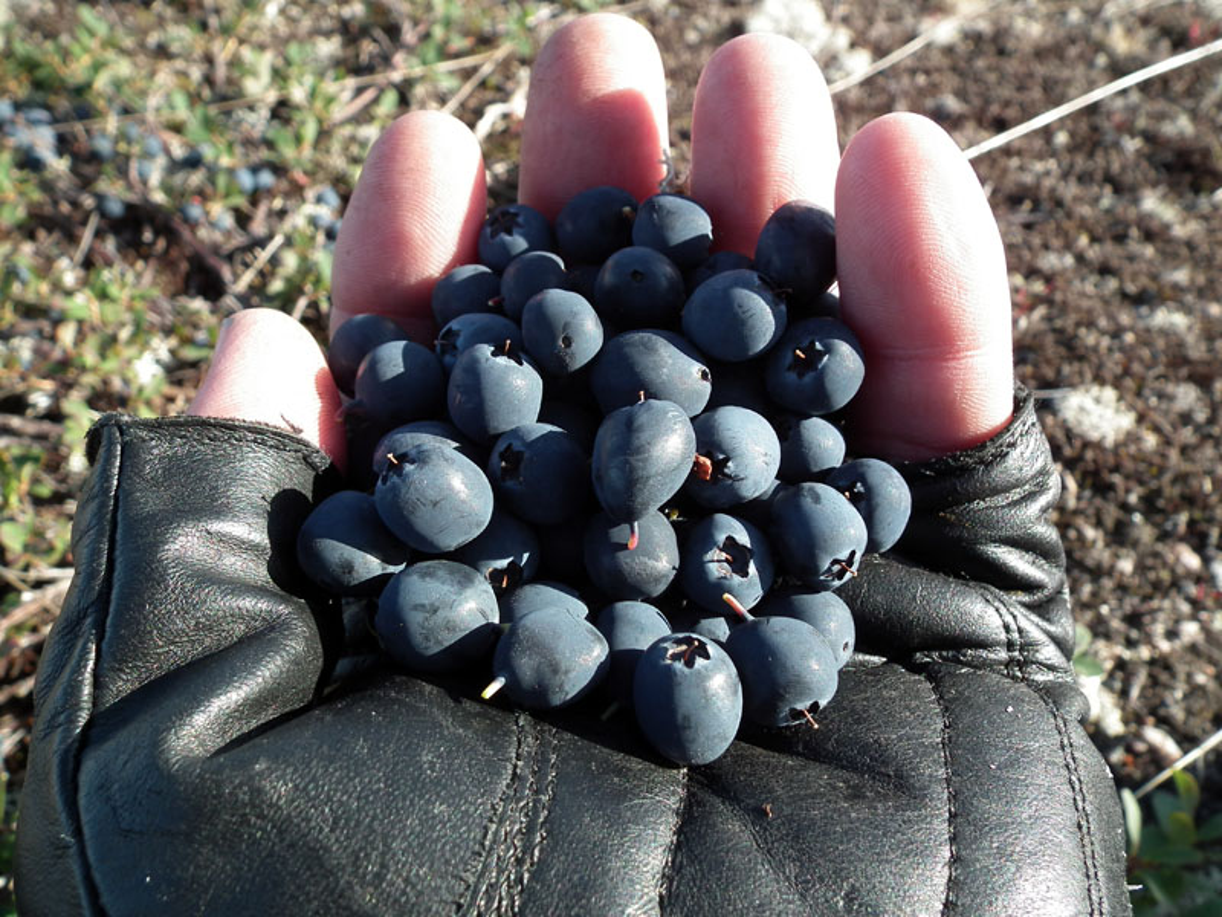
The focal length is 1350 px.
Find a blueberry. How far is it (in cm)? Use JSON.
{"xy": [688, 699], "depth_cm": 12.5}
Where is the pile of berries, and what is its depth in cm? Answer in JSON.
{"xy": [614, 471], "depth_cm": 13.3}
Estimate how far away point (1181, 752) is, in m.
0.19
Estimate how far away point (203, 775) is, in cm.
11.9
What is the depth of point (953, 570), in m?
0.15
